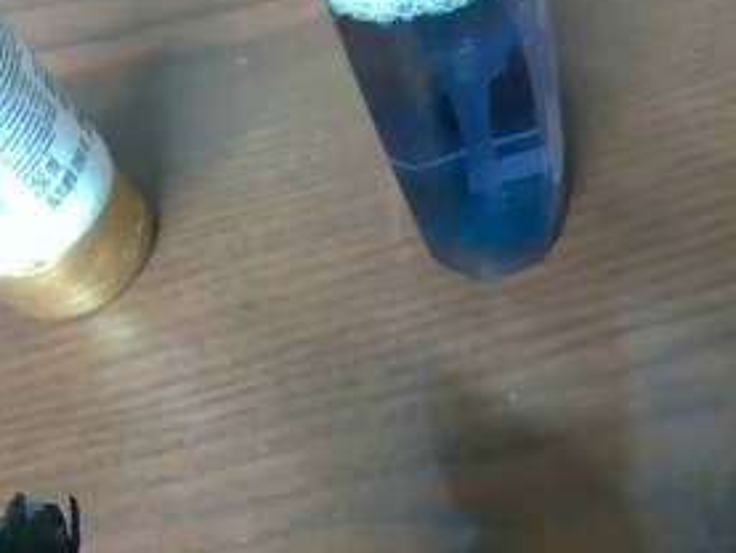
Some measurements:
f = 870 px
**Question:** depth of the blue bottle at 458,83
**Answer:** 0.163 metres or so.

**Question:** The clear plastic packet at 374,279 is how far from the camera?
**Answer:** I can't tell, because I don't see any clear plastic packet.

